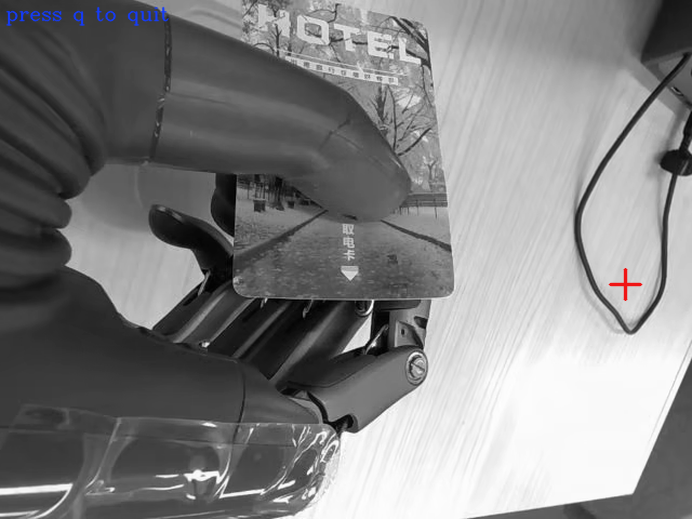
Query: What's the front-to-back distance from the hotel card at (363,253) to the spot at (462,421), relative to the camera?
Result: 19.5 centimeters
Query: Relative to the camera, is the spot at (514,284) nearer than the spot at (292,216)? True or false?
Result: false
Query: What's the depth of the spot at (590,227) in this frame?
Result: 32.3 centimeters
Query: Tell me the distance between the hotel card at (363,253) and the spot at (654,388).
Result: 45.2 centimeters
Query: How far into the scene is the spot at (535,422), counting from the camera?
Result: 35.6 centimeters
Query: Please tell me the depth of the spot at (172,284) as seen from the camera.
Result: 20.8 centimeters
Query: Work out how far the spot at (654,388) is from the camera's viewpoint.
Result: 43.2 centimeters
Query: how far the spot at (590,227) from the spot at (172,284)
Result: 27.9 centimeters
